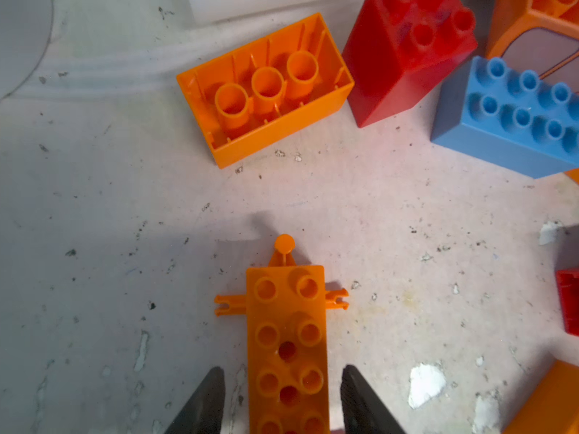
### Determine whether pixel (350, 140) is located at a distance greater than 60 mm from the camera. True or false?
true

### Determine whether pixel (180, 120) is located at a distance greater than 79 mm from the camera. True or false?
true

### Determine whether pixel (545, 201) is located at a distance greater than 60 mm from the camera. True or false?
true

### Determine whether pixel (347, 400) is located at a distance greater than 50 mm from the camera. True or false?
true

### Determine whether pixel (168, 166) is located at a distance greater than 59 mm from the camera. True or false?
true

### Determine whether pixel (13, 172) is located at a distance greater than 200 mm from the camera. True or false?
false

